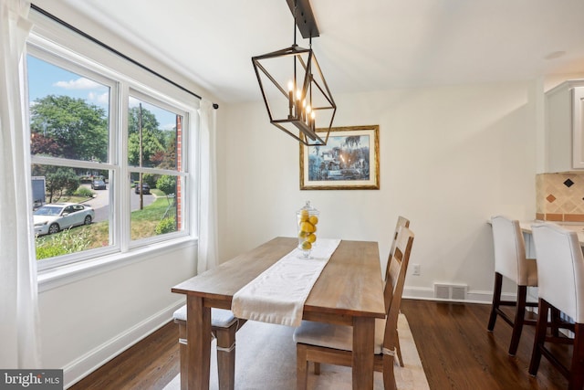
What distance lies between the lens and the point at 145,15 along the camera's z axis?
1.84 m

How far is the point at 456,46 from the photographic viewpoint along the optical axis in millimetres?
2219

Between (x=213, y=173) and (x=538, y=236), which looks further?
(x=213, y=173)

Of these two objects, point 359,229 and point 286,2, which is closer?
point 286,2

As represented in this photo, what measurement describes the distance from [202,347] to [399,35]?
243 cm

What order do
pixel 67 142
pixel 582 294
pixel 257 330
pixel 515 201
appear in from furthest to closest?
pixel 515 201 > pixel 257 330 > pixel 67 142 > pixel 582 294

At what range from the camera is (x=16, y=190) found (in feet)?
4.51

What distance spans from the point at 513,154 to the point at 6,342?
13.9 feet

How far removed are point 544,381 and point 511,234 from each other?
979 mm

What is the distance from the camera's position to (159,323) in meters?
2.47

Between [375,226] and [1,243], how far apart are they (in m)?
3.08

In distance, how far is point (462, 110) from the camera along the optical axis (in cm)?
303

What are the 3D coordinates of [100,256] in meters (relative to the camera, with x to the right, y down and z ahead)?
(-1.45, 0.46, 2.06)

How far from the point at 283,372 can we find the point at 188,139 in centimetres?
250

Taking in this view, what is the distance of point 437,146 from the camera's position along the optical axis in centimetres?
309

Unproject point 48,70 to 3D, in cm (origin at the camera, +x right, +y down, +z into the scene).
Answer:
(-156, -80, 175)

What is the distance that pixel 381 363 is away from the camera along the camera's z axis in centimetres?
129

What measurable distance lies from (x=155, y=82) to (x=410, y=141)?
2.72 meters

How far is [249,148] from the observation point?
3646mm

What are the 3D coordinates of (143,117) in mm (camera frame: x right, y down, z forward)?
(-1368, -716, 2514)

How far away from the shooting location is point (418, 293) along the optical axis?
3107 millimetres

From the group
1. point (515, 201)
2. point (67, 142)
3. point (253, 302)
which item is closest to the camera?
point (253, 302)

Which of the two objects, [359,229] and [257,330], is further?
[359,229]
